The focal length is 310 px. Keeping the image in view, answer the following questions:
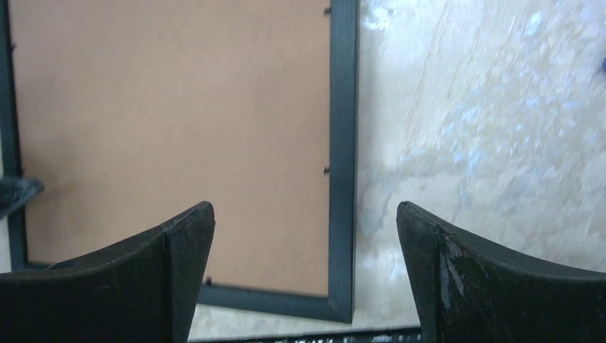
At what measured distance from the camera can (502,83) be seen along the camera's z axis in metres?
0.218

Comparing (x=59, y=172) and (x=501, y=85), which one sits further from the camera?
(x=59, y=172)

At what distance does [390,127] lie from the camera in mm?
238

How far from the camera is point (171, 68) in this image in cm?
26.4

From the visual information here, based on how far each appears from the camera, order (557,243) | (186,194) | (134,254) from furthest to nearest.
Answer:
(186,194)
(557,243)
(134,254)

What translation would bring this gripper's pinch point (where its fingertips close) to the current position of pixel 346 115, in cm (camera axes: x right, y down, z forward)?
(2.9, -6.0, 7.6)

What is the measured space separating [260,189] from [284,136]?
4.6cm

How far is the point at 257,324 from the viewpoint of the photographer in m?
0.277

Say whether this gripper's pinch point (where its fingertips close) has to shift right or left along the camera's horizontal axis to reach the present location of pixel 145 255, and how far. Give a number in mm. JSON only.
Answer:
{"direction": "left", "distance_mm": 44}

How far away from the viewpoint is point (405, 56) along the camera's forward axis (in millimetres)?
231

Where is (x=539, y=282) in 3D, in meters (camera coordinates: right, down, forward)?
(0.044, 0.020, 0.059)

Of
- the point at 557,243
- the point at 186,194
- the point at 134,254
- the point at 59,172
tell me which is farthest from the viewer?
the point at 59,172

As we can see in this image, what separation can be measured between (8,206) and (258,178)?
0.208 metres

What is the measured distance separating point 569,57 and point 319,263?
227 mm

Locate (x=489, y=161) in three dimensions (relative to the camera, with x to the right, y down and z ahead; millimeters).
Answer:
(132, -11, 224)

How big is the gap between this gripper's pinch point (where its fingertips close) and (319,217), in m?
0.090

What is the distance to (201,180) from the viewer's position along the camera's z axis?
26.1cm

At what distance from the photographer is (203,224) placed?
0.439 feet

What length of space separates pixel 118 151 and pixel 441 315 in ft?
0.954

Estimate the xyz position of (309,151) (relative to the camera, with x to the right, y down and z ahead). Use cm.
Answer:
(0.1, -1.9, 23.6)

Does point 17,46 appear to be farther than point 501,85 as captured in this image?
Yes

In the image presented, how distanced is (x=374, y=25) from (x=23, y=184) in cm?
31.8

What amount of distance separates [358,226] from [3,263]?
362 mm

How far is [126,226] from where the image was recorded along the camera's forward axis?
28.1cm

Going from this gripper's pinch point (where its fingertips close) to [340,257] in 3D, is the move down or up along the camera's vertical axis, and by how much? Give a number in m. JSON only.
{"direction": "down", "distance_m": 0.046}

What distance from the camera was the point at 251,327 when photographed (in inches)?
10.97

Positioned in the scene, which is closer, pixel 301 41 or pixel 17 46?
pixel 301 41
